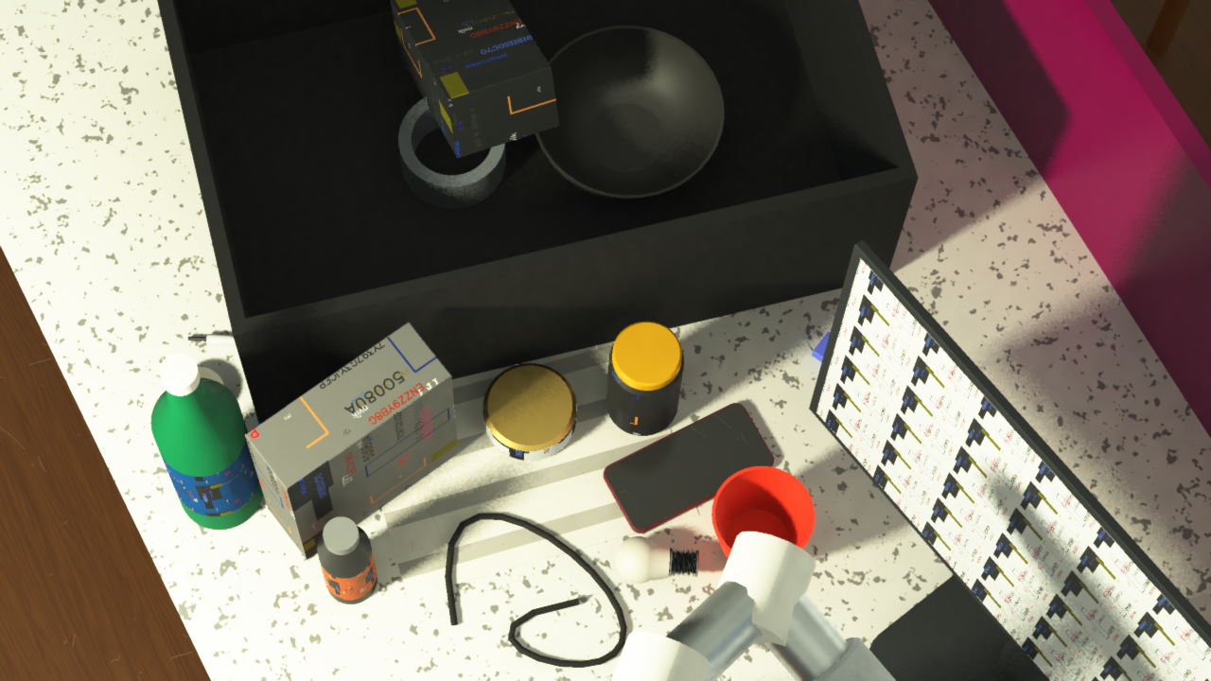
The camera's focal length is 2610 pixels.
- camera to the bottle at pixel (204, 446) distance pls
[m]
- approx. 2.2 meters
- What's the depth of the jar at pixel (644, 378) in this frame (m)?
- approx. 2.3 meters
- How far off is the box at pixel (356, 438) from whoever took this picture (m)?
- approx. 2.2 meters
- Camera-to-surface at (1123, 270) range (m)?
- approx. 2.4 meters
